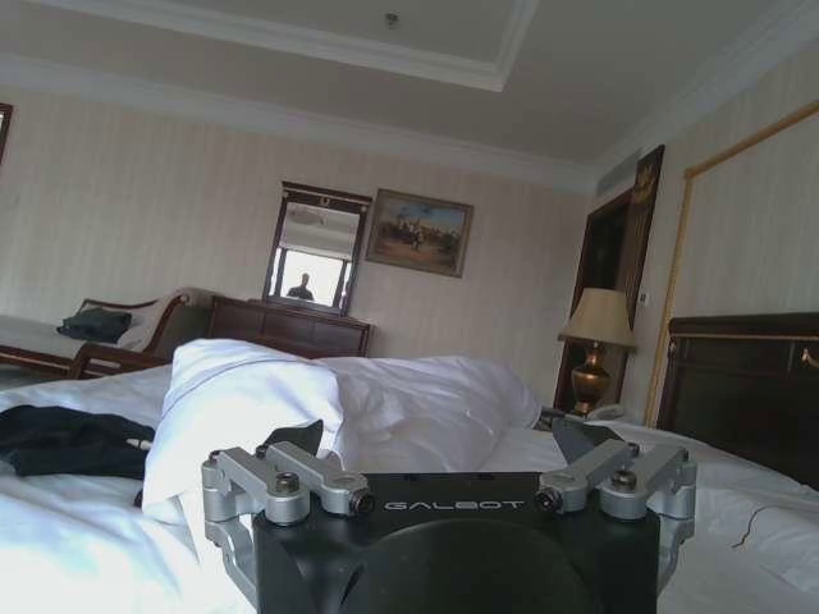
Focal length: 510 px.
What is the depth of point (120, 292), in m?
4.106
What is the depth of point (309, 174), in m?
4.153
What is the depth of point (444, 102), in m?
3.516
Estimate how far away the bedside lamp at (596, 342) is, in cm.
283.2
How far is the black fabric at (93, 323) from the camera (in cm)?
349.8
